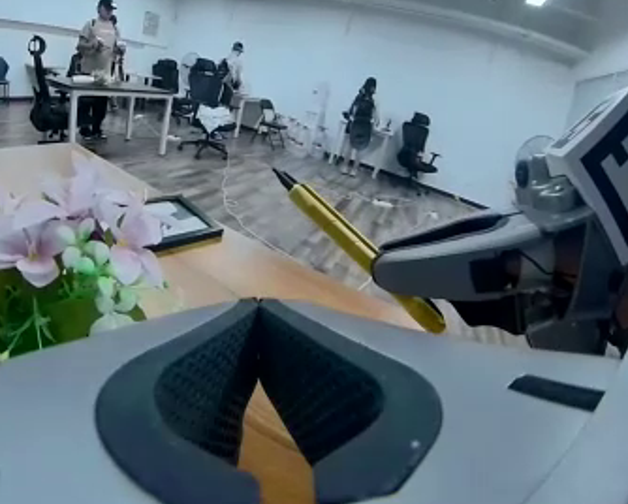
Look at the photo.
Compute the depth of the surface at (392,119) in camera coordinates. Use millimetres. That's 4440 mm.
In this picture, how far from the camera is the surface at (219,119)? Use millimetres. I'd estimate 3125 mm.
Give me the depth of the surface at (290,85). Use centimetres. Estimated at 461.6 cm.
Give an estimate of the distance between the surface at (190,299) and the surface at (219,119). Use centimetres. They're about 341.5 cm apart.
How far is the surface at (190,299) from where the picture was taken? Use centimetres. Roughly 34.3 cm from the viewpoint.
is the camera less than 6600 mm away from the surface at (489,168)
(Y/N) Y
